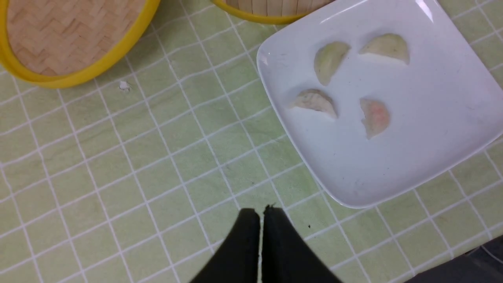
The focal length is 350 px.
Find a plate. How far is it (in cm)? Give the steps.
Location: (393, 169)
Edges: (292, 141), (465, 41)
Size in the image = √((465 − 292)² + (141 − 41)²) = 200 px
Physical size ≈ 23.6 cm
Depth = focal length × physical size ÷ size in the image = 350 × 23.6 ÷ 200 = 41.3 cm
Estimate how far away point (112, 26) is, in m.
0.417
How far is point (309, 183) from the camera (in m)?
0.411
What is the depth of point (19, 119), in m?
0.446
